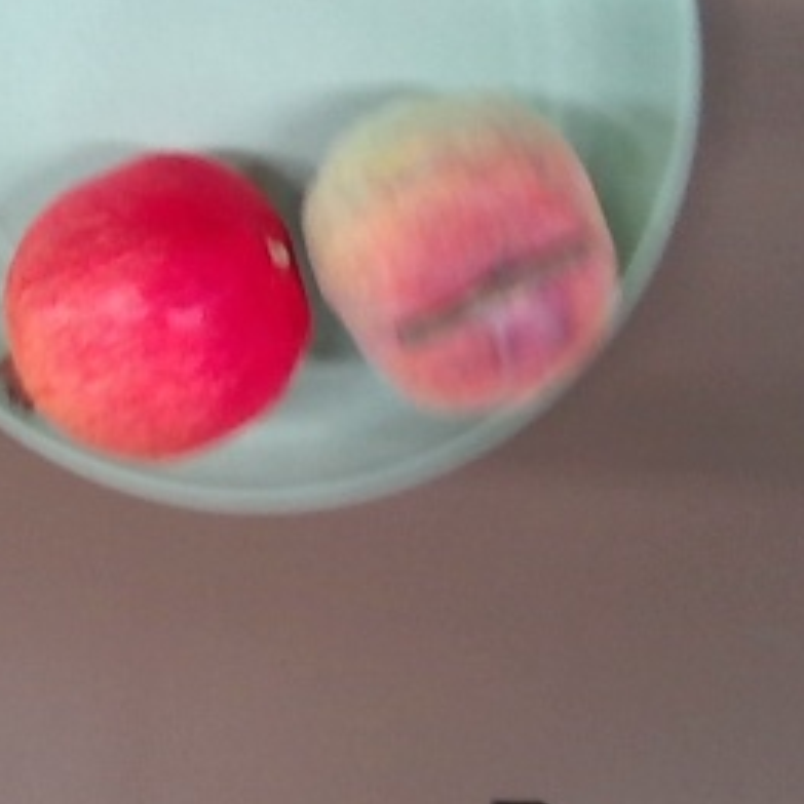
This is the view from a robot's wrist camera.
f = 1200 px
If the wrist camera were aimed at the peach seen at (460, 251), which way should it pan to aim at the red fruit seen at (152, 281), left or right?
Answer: left
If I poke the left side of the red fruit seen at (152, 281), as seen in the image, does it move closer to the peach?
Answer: yes
